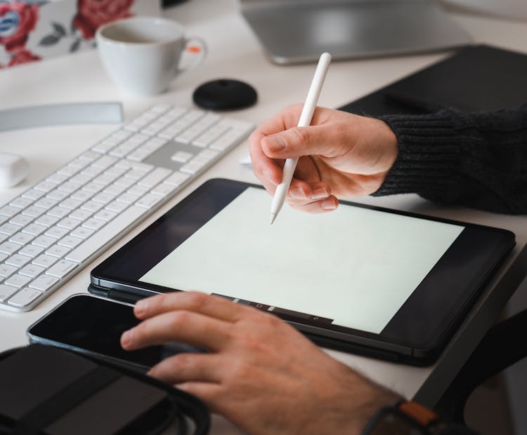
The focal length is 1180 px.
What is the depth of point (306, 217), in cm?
81.8
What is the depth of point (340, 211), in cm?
82.4
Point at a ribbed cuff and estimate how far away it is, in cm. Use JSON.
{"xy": [425, 151], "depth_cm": 83.8}
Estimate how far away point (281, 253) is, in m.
0.771
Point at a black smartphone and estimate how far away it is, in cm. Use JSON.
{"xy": [99, 332], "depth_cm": 70.3}
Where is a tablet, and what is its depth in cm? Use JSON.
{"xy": [315, 266], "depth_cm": 75.5}
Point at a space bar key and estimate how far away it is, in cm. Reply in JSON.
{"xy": [106, 234], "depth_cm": 79.7}
